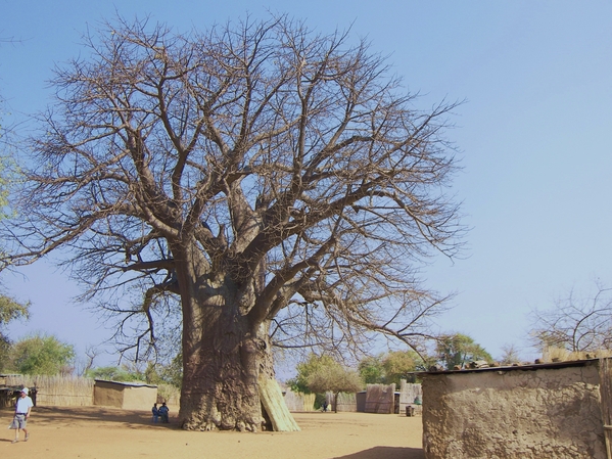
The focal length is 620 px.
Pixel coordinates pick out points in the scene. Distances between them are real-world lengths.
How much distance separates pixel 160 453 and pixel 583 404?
6.27m

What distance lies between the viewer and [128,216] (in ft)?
45.4

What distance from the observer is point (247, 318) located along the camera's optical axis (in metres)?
14.3

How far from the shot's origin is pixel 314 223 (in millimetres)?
12781

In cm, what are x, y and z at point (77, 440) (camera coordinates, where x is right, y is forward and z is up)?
(-407, 1102, -375)

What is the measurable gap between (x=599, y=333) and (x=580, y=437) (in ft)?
38.6

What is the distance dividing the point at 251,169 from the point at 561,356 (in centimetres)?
718

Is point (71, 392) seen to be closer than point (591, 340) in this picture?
No

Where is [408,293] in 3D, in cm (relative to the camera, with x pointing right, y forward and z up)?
(233, 1413, -147)

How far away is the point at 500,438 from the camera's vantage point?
24.0 feet

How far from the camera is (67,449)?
9861 millimetres

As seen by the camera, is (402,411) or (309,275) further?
(402,411)

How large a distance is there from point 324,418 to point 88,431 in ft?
39.1

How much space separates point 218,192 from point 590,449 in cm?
905

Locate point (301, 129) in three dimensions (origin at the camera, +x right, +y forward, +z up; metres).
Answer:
(-0.08, 12.53, 2.02)

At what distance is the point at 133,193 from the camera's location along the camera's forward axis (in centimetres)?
1222

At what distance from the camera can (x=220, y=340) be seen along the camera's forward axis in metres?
13.9

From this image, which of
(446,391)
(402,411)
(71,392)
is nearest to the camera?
(446,391)

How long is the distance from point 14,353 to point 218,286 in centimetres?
3501

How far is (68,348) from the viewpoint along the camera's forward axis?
1845 inches

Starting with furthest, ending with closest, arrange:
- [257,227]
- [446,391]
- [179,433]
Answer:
1. [257,227]
2. [179,433]
3. [446,391]

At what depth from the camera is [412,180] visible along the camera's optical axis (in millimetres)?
12174

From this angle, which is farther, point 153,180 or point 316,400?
point 316,400
